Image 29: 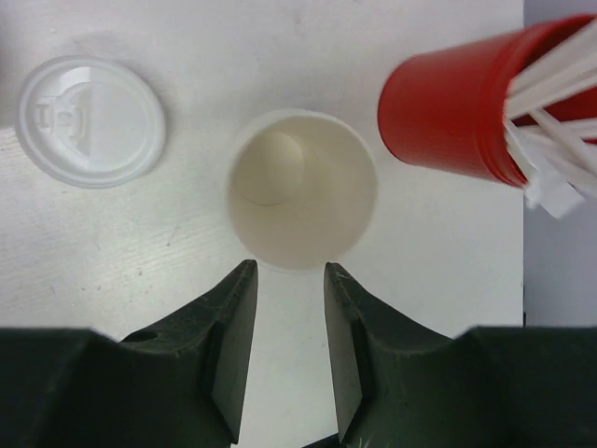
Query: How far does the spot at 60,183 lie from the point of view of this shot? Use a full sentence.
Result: Looking through the camera, the spot at 60,183 is about 11 inches away.
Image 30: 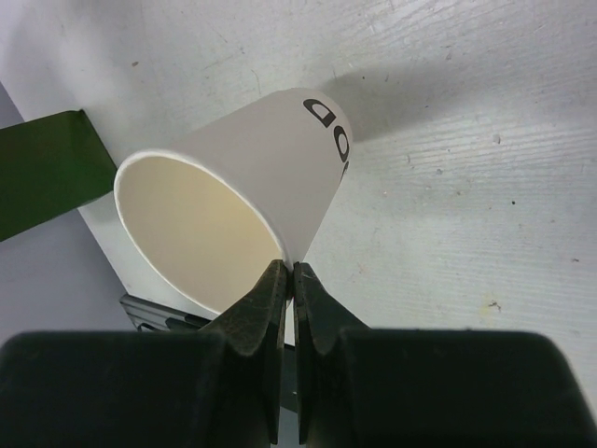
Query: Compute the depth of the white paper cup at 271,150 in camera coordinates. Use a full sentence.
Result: The camera depth at the white paper cup at 271,150 is 6 inches.
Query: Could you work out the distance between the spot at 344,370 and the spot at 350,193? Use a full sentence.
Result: The spot at 344,370 and the spot at 350,193 sit about 10 inches from each other.
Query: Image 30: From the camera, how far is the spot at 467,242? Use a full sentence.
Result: The z-distance from the camera to the spot at 467,242 is 9 inches.
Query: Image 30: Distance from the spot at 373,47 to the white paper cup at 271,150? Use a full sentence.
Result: The distance from the white paper cup at 271,150 to the spot at 373,47 is 5 inches.
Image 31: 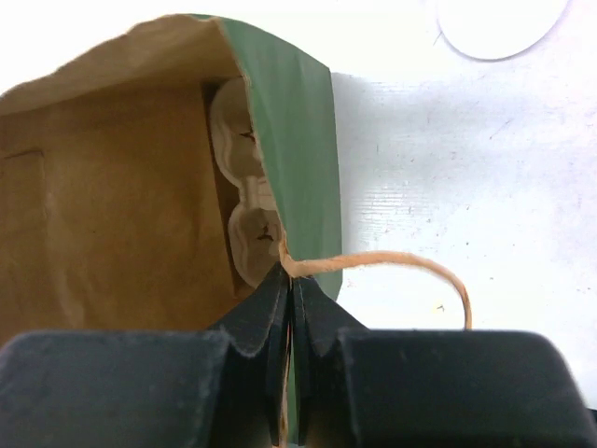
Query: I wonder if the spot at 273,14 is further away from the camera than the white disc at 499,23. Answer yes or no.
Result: yes
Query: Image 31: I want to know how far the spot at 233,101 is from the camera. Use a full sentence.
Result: The picture puts the spot at 233,101 at a depth of 7 inches.
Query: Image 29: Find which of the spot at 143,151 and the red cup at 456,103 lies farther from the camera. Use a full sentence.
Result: Of the spot at 143,151 and the red cup at 456,103, the one with the larger depth is the spot at 143,151.
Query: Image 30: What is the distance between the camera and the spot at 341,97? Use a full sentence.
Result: The spot at 341,97 sits 9 inches from the camera.
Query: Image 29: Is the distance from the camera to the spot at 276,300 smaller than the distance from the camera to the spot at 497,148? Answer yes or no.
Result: no
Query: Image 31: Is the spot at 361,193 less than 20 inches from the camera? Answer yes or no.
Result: yes
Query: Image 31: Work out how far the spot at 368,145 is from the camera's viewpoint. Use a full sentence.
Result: The distance between the lens and the spot at 368,145 is 14 inches.
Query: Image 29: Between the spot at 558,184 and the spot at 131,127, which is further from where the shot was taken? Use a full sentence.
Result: Given the spot at 131,127 and the spot at 558,184, the farther one from the lens is the spot at 131,127.
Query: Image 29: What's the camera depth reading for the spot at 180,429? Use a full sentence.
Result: The depth of the spot at 180,429 is 2 inches.
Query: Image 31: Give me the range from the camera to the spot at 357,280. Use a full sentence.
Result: The camera depth at the spot at 357,280 is 16 inches.
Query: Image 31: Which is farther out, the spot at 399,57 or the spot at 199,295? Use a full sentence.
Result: In terms of distance to the camera, between the spot at 399,57 and the spot at 199,295 the larger belongs to the spot at 399,57.
